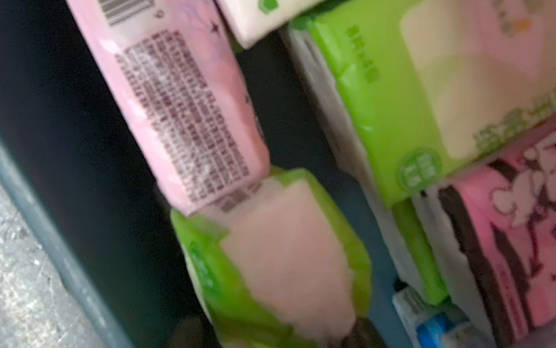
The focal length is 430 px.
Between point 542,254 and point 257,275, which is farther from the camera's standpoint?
point 542,254

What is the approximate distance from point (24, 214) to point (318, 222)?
61 millimetres

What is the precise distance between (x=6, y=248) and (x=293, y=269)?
11.6 cm

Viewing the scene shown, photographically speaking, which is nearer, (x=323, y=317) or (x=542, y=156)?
(x=323, y=317)

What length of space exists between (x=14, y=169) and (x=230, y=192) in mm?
46

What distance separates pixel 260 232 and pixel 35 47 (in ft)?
0.21

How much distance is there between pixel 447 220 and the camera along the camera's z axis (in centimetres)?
12.1

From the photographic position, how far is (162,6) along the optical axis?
91 millimetres

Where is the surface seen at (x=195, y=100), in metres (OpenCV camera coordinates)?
(-0.020, -0.016, 0.099)

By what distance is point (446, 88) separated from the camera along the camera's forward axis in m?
0.11

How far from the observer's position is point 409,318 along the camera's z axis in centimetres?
16.8

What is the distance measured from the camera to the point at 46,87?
9.8 centimetres

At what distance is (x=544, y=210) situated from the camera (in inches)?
4.75

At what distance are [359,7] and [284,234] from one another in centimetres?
5.1

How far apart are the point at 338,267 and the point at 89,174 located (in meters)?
0.06

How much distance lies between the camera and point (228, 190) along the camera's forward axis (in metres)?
0.10

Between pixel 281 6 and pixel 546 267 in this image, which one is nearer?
pixel 281 6

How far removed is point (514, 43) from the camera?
0.11 metres

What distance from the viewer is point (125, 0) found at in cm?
8.9

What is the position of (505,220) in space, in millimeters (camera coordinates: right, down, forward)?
(60, 10, 119)

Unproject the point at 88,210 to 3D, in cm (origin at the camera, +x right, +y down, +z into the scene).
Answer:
(-4.4, 0.7, 10.1)
